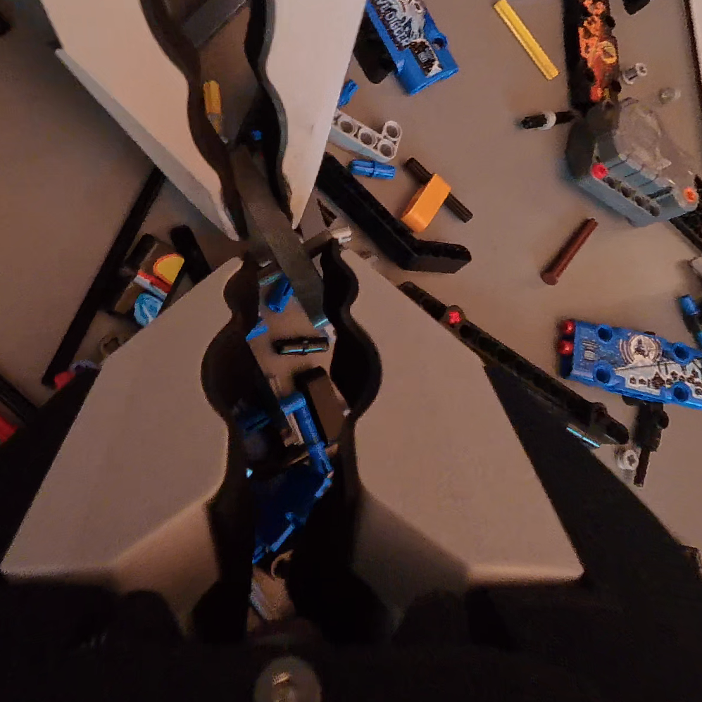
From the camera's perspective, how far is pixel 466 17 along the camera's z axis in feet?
0.73

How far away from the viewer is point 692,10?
29.5 centimetres

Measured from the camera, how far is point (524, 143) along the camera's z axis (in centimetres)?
23.1

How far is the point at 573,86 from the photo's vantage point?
0.25 m

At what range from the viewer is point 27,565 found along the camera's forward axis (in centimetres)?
6.2

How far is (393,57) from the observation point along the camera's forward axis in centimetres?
19.4

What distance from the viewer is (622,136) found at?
22.3 cm

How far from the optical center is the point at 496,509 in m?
0.07
